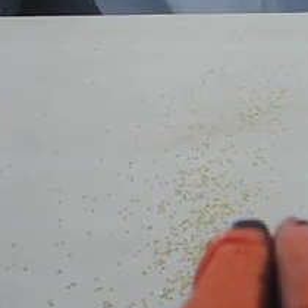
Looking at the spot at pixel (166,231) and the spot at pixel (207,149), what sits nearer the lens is the spot at pixel (166,231).
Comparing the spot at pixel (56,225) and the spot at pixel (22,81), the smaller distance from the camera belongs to the spot at pixel (56,225).
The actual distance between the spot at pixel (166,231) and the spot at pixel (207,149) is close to 0.091 m.
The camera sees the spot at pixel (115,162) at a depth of 0.519 m.
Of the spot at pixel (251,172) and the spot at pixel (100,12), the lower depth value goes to the spot at pixel (251,172).
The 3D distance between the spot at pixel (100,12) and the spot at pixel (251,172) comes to 0.530 m.
